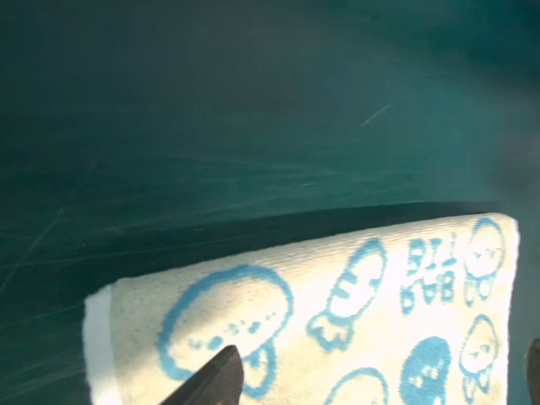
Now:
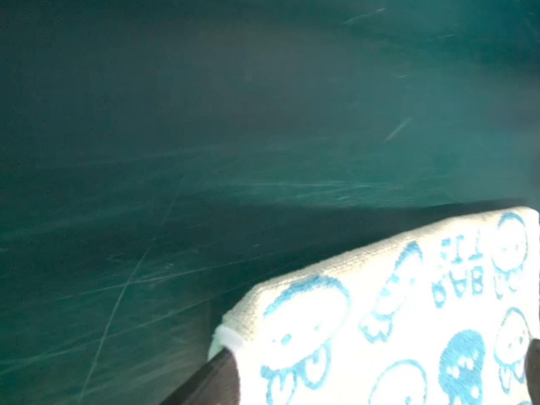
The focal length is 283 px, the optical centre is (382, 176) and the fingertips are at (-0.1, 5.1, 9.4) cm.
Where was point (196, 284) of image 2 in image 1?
[116, 271]
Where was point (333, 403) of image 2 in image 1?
out of view
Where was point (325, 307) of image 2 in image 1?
[262, 303]
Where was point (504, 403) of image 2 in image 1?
out of view
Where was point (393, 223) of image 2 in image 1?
[361, 217]
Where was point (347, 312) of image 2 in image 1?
[290, 310]
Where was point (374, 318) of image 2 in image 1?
[328, 321]
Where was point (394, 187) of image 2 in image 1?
[366, 178]
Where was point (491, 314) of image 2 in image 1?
[459, 321]
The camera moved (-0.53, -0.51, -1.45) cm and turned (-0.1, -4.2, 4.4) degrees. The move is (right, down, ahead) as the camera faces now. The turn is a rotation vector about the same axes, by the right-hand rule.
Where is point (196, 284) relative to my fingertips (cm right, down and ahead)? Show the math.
Match in image 1: (116, 271)
Lens distortion: small
Without the rotation = (116, 271) rotated by (0.1, 4.2, -4.4) degrees = (160, 283)
Disparity in x = 160 - 196 = -36 px
Pixels from centre = 160 - 382 = -222 px
Depth = (focal length × move right - pixels from centre × move ahead) / disparity = (283 × (-0.53) - (-222) × (-1.45)) / (-36) = (-149.99 - 321.9) / (-36) = -471.89 / (-36) = 13.1 cm
Right of the camera ≈ -8.6 cm
Down from the camera ≈ 4.7 cm
From the fingertips = (right, down, depth) - fingertips = (-8.6, 4.7, 13.1) - (-0.1, 5.1, 9.4) = (-8.5, -0.4, 3.7) cm
Would the fingertips close on that exact spot? no
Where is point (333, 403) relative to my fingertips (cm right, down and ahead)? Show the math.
Match in image 1: out of view, so can't triangulate
Depth by eye ≈ 15.0 cm
Right of the camera ≈ -2.6 cm
Down from the camera ≈ 11.3 cm
From the fingertips = (right, down, depth) - fingertips = (-2.6, 11.3, 15.0) - (-0.1, 5.1, 9.4) = (-2.5, 6.2, 5.6) cm
Would the fingertips close on that exact spot? no
